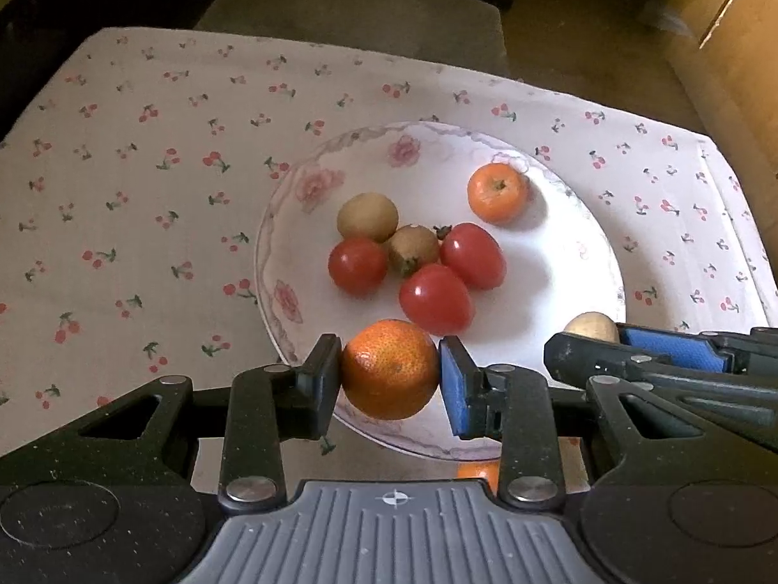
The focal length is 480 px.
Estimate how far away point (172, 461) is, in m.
0.070
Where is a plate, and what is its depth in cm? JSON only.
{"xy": [563, 279], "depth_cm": 25.5}
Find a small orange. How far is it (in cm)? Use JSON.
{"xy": [497, 193], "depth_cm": 25.6}
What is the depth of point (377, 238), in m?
0.236
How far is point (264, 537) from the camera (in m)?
0.050
